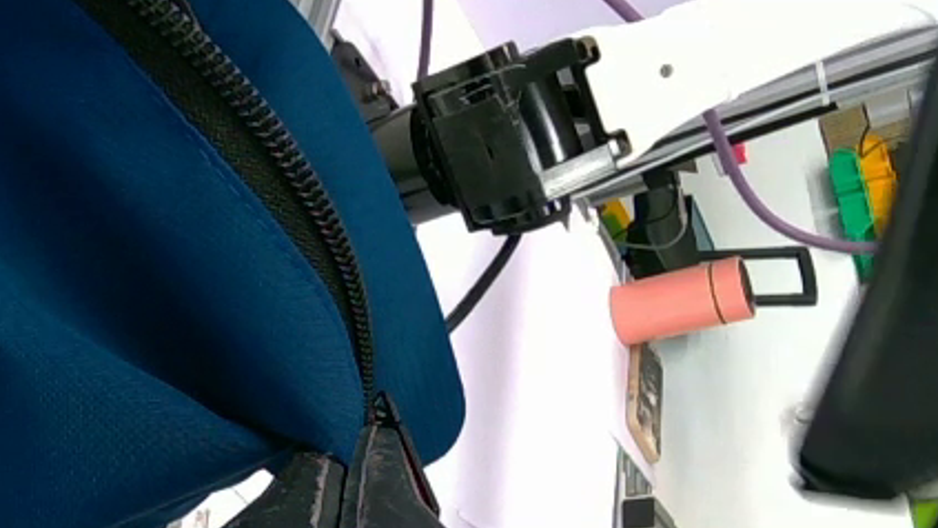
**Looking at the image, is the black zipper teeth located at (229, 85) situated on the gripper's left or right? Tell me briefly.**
Easy: left.

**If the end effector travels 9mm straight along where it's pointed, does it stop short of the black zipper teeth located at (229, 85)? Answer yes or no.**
yes

